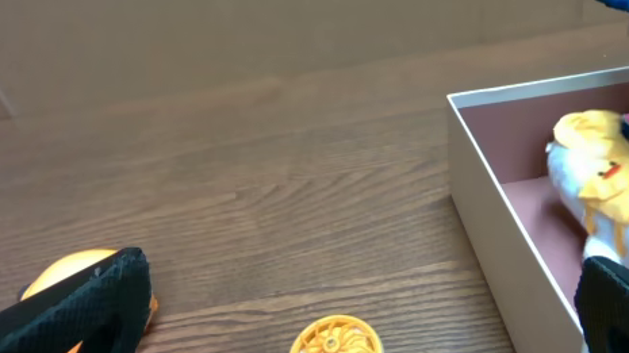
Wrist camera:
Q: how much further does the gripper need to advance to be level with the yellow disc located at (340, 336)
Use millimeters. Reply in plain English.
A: Looks like 91mm.
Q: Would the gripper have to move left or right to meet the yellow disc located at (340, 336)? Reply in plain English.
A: Left.
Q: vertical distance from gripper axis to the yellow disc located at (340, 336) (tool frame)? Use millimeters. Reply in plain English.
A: Just 141mm down.
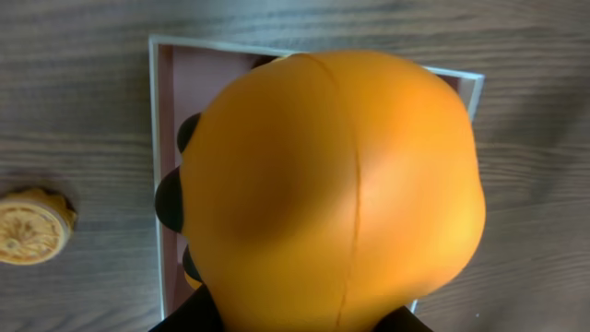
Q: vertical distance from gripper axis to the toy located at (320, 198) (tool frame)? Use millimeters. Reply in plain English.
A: Just 41mm up.
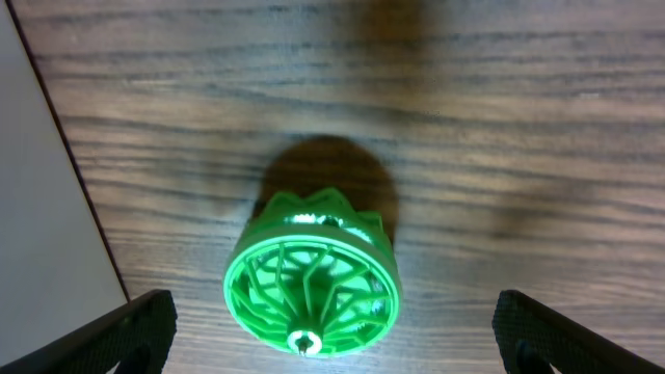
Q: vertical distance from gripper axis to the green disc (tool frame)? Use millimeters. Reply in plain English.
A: Just 9mm up.
